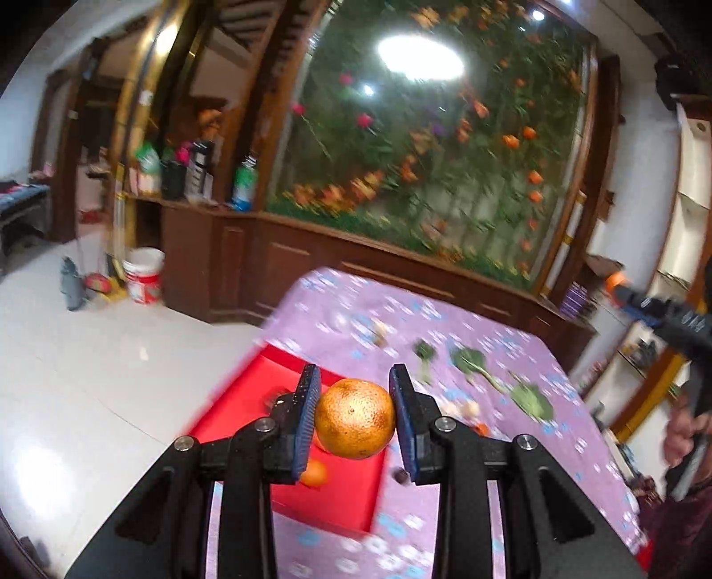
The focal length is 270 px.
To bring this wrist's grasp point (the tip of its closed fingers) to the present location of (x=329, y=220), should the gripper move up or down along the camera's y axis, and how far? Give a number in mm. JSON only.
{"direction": "up", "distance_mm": 479}

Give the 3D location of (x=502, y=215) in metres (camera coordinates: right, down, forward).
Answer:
(0.890, -0.510, 1.427)

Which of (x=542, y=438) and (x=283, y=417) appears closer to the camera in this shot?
(x=283, y=417)

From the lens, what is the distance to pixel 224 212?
4.389ft

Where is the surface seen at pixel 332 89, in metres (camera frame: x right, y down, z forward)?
(-0.127, -1.157, 1.176)

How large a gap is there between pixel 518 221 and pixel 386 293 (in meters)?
1.175

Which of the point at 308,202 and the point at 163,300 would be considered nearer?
the point at 308,202

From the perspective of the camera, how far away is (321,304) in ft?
2.200

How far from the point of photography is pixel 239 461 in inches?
2.40

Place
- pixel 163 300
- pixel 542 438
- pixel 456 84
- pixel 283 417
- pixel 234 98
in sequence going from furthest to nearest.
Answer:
pixel 163 300 > pixel 234 98 > pixel 456 84 > pixel 542 438 > pixel 283 417

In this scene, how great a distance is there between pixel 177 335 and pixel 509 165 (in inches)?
87.46

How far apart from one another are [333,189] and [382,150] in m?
0.346

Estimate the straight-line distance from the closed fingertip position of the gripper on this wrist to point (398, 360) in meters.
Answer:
0.446

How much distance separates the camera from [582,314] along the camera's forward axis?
1424 millimetres

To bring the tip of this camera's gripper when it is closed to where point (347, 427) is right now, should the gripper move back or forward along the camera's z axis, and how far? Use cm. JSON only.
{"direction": "back", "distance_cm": 3.3}

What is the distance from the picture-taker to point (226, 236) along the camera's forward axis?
1416 mm

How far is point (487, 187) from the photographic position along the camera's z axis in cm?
135.9

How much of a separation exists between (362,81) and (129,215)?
177.2cm

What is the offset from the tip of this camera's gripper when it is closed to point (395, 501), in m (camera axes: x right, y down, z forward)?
(0.052, 0.223, 0.148)

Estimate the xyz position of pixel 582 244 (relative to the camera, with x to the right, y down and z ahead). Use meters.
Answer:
(1.527, -0.375, 1.336)

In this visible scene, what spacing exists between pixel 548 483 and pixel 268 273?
65.77 inches

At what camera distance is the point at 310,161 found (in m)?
1.383

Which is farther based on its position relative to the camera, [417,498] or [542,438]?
[542,438]

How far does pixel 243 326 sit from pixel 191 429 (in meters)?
1.533

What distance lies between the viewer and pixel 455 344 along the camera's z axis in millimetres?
689

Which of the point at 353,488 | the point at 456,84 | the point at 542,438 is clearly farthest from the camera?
the point at 456,84

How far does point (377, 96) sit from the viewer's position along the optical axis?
1172mm
